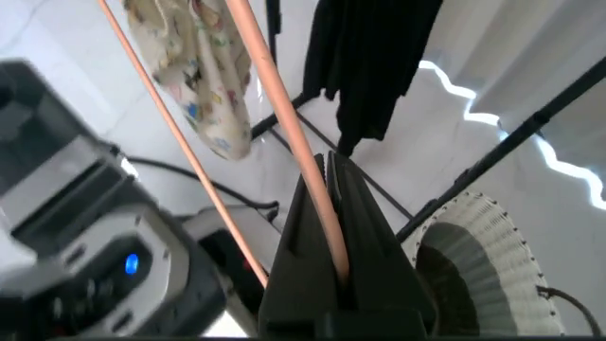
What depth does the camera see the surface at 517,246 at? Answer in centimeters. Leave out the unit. 71.3
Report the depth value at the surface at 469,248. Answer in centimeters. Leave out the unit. 86.4
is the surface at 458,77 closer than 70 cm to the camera no
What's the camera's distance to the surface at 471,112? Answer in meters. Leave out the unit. 1.365
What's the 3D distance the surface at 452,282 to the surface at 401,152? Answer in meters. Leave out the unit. 0.545
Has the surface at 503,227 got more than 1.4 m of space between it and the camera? no
